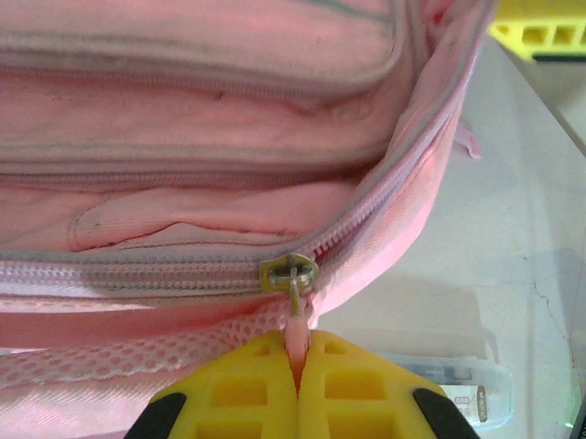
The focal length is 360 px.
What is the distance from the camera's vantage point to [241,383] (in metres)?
0.072

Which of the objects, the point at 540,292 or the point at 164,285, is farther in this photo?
the point at 540,292

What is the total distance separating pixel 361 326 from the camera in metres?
0.235

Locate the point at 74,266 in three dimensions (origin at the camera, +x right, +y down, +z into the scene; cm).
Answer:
(-6.9, 1.5, 11.2)

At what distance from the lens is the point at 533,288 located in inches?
12.21

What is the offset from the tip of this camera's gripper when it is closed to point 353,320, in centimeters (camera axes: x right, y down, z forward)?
(3.8, 3.1, 14.0)

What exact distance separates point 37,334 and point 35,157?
0.237 ft

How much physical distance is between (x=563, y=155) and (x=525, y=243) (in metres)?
0.140

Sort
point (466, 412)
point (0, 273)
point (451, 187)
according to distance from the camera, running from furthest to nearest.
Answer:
point (451, 187) > point (466, 412) > point (0, 273)

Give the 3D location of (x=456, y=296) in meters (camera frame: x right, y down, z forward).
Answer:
(0.124, 0.059, 0.273)

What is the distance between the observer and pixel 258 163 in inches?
6.50

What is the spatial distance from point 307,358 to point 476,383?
0.218 meters

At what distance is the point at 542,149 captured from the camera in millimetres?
371

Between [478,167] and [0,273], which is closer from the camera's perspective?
[0,273]

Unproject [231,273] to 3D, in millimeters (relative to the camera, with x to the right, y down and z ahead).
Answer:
(-20, 18, 117)

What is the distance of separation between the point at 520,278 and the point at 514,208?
6.5cm

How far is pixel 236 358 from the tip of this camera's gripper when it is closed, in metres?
0.022

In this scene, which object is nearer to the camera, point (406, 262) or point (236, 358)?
point (236, 358)

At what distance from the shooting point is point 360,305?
238 millimetres

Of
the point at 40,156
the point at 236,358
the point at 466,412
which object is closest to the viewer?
the point at 236,358

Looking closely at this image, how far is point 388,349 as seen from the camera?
0.780 ft

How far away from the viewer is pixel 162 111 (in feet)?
0.545

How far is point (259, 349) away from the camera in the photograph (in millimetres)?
81

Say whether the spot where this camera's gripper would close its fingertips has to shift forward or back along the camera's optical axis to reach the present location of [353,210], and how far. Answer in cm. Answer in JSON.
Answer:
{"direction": "forward", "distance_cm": 2.5}

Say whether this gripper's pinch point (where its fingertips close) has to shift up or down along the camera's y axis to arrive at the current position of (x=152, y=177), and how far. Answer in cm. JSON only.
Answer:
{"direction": "up", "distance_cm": 5.3}

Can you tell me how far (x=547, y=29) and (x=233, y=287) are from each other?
18.2 centimetres

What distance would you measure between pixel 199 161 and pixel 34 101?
0.253ft
